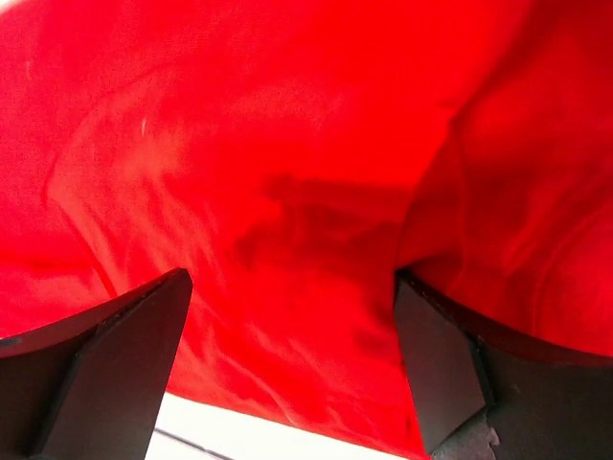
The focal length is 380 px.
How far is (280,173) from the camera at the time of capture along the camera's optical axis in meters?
0.133

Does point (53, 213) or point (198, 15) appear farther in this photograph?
point (53, 213)

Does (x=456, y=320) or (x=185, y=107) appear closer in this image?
(x=456, y=320)

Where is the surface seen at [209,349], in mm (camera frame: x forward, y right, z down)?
(194, -51, 59)

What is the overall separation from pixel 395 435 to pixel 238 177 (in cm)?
12.6

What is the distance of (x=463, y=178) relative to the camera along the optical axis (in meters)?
0.113

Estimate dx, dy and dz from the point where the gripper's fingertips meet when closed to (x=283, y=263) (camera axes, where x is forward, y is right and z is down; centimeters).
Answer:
(0.2, -0.3, -0.6)

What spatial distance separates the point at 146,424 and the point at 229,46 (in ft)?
0.392

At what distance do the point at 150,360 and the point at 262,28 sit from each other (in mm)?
106

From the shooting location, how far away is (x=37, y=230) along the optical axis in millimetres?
224

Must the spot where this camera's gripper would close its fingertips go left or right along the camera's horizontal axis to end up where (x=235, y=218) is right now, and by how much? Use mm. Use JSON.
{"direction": "left", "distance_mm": 22}

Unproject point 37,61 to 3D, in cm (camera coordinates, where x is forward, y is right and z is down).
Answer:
(15.7, -11.4, -7.4)

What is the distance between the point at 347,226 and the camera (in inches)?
5.22

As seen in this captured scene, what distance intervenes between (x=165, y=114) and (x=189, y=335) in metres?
0.113

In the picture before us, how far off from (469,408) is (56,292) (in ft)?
0.864

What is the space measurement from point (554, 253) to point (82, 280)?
0.246m

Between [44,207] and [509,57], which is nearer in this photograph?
[509,57]

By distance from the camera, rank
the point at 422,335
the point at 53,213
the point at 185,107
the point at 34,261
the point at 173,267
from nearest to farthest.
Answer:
1. the point at 422,335
2. the point at 185,107
3. the point at 173,267
4. the point at 53,213
5. the point at 34,261

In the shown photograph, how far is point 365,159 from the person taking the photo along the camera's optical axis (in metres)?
0.119

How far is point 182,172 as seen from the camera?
5.82 inches

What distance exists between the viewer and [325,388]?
0.171 meters

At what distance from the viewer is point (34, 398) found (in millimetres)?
64

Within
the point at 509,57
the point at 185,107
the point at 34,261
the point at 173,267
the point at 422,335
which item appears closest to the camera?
the point at 509,57

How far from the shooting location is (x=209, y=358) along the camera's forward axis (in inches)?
7.81

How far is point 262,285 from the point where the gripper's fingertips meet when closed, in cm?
1.7

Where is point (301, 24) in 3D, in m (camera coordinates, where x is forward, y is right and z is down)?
(0.108, -0.002, -0.061)

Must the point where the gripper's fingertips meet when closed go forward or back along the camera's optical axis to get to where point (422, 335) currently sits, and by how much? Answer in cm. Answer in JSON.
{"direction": "back", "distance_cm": 3.8}
